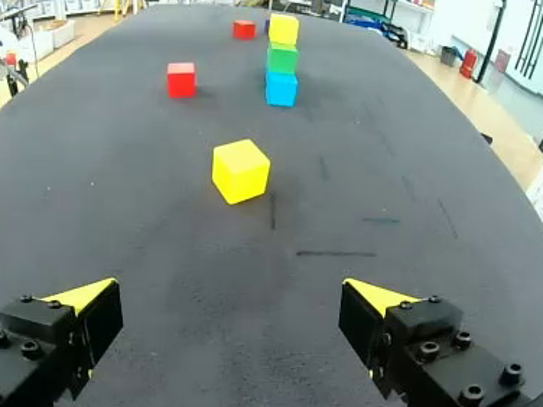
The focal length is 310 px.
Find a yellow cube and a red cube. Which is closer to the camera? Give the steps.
Yellow cube: at (240, 165), depth ≈ 20.3 cm
Red cube: at (182, 72), depth ≈ 31.7 cm
Compare the depths: 20.3 < 31.7
Closer to the camera: yellow cube
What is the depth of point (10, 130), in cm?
26.6
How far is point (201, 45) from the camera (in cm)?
47.3
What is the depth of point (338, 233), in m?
0.201
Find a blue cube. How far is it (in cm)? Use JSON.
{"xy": [282, 85], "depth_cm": 32.1}
